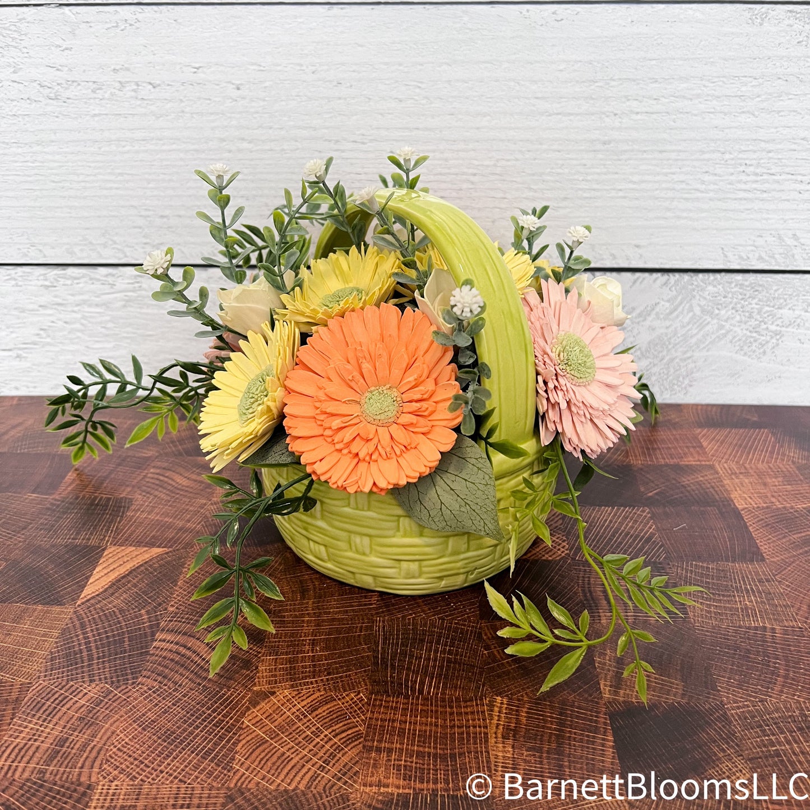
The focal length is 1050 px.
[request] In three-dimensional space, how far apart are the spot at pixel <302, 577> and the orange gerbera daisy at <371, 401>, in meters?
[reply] Approx. 0.110 meters.
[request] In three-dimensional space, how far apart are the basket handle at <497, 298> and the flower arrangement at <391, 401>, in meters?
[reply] Approx. 0.062 meters.
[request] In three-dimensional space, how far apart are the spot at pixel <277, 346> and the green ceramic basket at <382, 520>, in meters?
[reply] Approx. 0.088 meters.
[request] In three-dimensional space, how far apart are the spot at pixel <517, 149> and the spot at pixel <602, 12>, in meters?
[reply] Approx. 0.085 meters.
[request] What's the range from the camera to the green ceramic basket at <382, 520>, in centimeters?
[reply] Approx. 45.7 centimeters.
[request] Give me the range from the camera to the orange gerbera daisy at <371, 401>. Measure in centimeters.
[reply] Approx. 44.4 centimeters.
